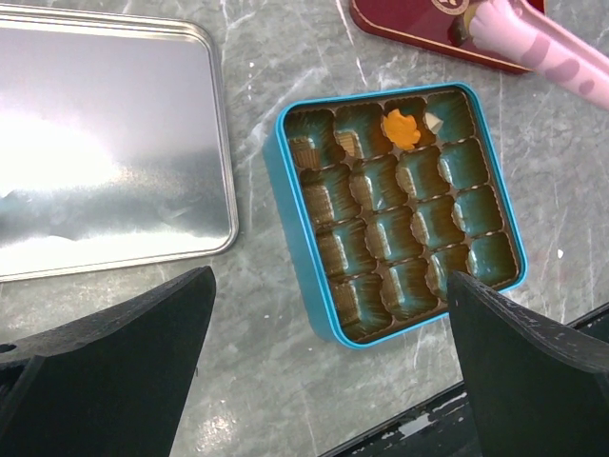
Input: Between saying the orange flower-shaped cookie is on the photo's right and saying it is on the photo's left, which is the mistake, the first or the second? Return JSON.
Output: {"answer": "the second"}
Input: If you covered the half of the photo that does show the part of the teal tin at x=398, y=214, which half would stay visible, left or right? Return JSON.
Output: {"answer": "left"}
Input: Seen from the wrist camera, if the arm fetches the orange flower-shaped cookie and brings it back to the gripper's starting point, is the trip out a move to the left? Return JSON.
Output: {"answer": "no"}
